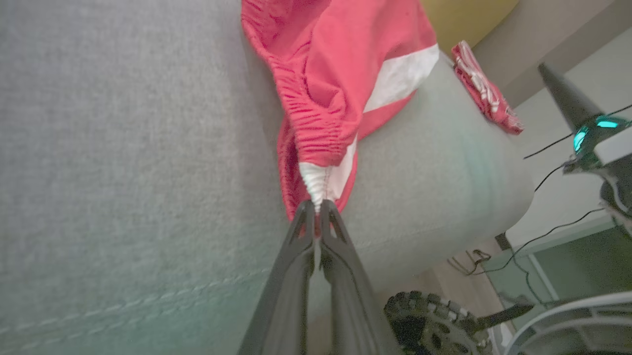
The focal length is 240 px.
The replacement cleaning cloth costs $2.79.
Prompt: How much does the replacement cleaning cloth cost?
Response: The replacement cleaning cloth costs $2.79.

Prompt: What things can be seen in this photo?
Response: A red and white piece of fabric held by dark gripper jaws, a grey couch-like surface, a patterned red and white cloth, a yellow object, some black cables and part of a device with glowing teal lights.

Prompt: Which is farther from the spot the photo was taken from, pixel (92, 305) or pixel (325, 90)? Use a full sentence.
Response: Between pixel (92, 305) and pixel (325, 90), the more distant from the lens is pixel (325, 90).

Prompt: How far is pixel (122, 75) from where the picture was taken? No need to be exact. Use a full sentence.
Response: The z-distance from the camera to pixel (122, 75) is 11 cm.

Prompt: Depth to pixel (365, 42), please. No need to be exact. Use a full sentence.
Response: From where the picture was taken, pixel (365, 42) is about 17 cm away.

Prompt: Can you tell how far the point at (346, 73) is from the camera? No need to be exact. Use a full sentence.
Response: The distance from the camera to the point at (346, 73) comes out to 14 cm.

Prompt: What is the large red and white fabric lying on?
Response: A grey upholstered surface

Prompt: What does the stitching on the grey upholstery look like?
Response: A line of pale stitching runs along the grey fabric near its edge.

